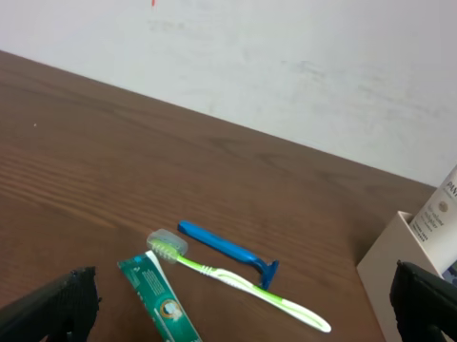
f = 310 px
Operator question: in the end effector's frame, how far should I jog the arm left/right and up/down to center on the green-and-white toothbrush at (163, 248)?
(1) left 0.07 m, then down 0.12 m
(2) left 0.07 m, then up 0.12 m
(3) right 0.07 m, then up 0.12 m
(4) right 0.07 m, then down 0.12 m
(1) left 0.07 m, then down 0.12 m

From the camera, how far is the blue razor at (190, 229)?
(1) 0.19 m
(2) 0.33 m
(2) 0.33 m

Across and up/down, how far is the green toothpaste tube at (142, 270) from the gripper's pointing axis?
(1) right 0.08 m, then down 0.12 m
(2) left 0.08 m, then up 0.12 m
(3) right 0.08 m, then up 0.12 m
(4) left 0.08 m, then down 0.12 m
(4) left 0.08 m, then down 0.12 m

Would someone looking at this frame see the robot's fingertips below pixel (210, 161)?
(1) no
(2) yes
(2) yes

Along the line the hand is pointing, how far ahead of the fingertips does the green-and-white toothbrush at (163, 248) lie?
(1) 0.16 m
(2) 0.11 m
(1) 0.16 m

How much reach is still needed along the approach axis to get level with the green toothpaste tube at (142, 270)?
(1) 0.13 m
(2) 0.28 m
(1) 0.13 m

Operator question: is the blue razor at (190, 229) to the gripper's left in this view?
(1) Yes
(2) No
(1) Yes

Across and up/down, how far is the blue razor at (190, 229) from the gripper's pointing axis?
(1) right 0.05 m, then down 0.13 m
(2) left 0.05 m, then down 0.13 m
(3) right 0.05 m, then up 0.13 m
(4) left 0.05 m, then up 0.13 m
(2) left 0.05 m, then down 0.13 m

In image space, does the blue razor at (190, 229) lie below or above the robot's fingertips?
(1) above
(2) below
(1) above

